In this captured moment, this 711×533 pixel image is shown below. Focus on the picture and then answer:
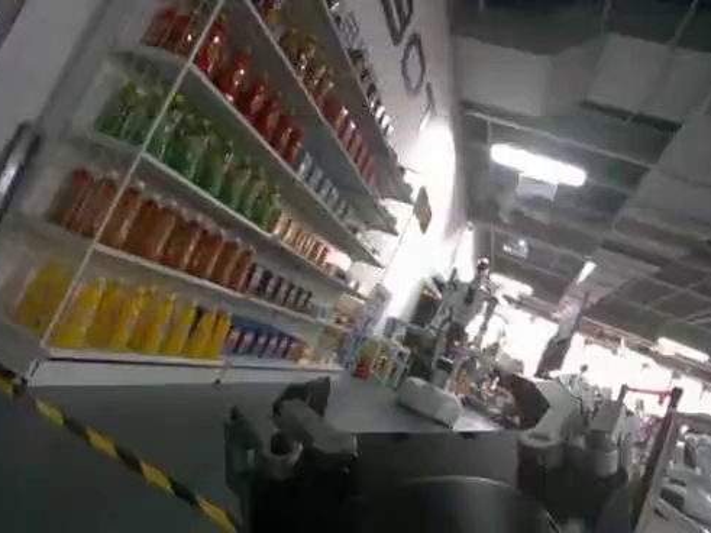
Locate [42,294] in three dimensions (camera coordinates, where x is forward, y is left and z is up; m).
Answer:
(1.415, 0.866, -0.080)

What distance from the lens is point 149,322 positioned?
5.674 feet

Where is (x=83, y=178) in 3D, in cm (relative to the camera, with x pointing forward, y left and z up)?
(143.6, 76.6, 24.7)

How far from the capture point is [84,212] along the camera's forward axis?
1.408 m

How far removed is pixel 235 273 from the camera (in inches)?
84.36

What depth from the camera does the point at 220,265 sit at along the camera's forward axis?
2016 mm

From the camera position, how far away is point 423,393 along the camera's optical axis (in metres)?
4.633

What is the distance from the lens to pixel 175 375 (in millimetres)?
2010

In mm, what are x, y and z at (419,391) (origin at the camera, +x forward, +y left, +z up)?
(4657, -634, -1230)

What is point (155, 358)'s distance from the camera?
6.002ft

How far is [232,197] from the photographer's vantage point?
6.315 feet

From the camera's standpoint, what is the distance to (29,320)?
1.388 m
